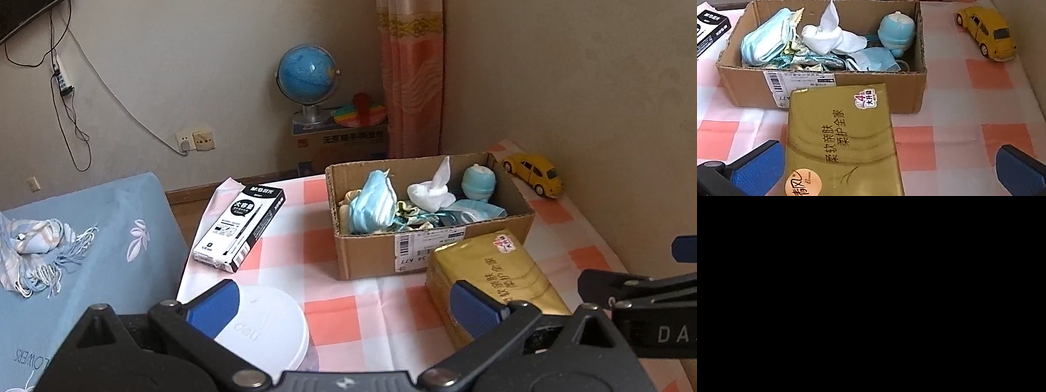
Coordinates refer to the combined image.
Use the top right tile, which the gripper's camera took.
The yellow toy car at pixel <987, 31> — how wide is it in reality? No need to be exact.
5 centimeters
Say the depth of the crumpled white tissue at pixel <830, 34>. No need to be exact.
35 centimeters
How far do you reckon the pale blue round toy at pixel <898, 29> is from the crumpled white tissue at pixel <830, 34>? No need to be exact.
8 centimeters
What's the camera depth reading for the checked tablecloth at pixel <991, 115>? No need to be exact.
37 centimeters
